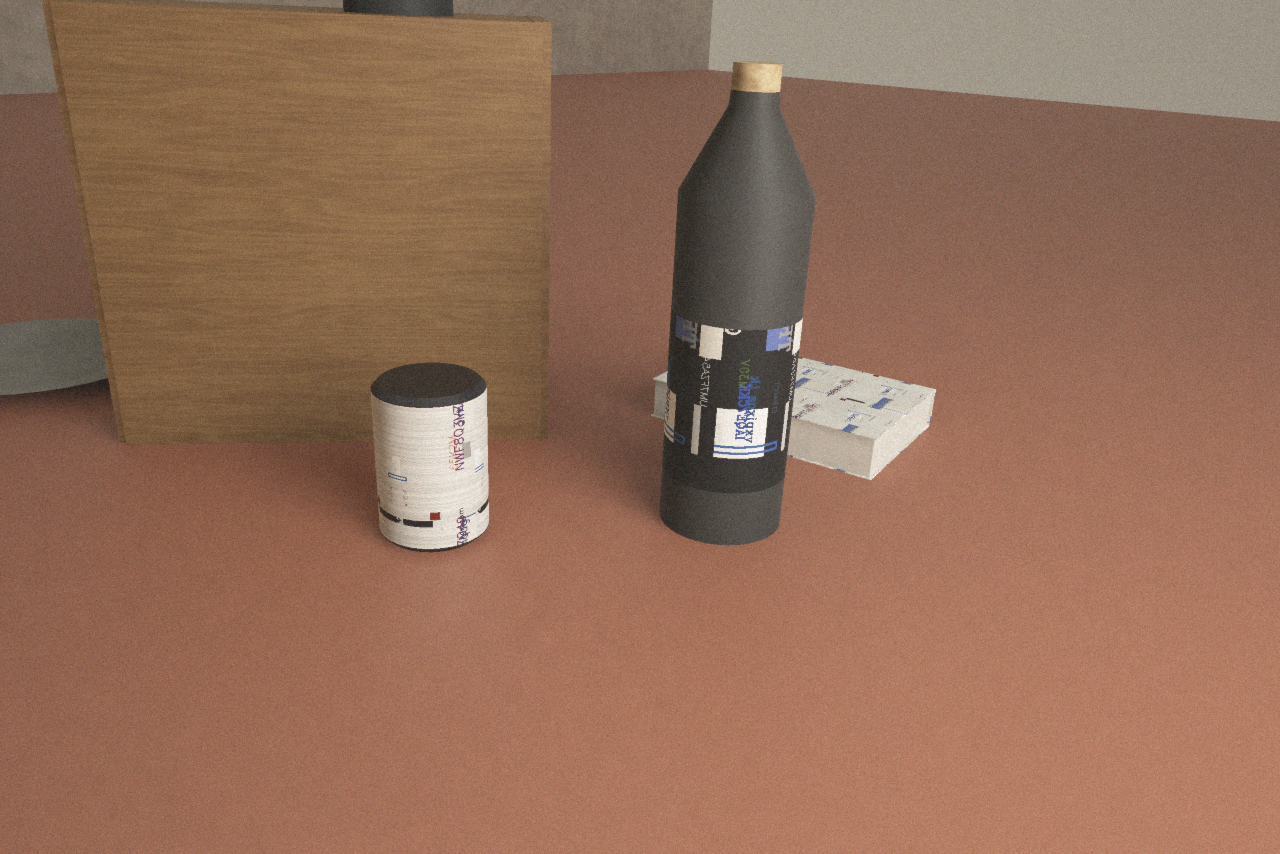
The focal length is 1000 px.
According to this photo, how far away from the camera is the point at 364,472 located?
766 mm

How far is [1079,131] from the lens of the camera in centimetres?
343.0

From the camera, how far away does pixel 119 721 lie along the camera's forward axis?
0.497 metres

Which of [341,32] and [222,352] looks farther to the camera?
[222,352]

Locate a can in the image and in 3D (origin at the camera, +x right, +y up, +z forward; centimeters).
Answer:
(431, 455), at (-13.2, -1.8, 62.9)

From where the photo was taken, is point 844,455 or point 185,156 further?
point 844,455

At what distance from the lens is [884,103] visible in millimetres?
4149

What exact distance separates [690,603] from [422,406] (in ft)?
0.676

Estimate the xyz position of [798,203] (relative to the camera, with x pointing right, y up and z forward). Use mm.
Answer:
(96, 136, 606)

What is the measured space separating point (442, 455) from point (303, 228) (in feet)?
0.779

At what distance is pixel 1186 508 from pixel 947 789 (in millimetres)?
416

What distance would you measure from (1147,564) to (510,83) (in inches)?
22.18

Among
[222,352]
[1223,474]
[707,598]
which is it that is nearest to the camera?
[707,598]

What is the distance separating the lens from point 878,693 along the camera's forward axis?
1.786ft

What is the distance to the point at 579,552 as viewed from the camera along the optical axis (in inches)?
26.35

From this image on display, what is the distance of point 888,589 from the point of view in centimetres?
64.3

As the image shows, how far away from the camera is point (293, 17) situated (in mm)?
688

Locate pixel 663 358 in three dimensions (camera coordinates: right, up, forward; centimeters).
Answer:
(2.5, 7.2, 104.3)
